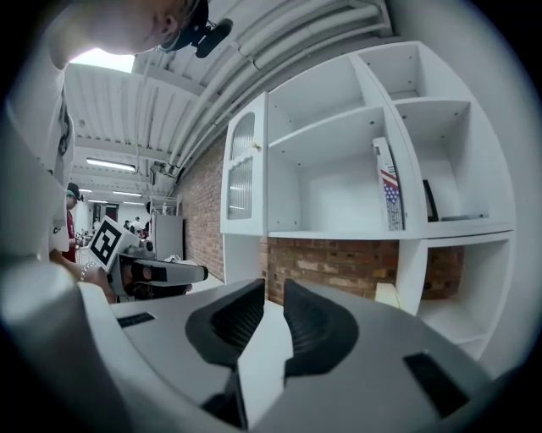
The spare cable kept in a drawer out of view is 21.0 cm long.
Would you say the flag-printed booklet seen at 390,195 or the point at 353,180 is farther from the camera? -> the point at 353,180
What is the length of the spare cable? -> 21.0 cm
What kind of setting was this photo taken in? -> A large indoor workspace
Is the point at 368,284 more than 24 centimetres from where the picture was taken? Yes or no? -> yes
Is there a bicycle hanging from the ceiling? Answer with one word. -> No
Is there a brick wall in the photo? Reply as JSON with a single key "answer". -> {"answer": "yes"}
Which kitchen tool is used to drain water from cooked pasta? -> A colander
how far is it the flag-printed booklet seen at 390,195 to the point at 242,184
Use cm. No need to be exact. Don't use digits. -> forty-nine centimetres
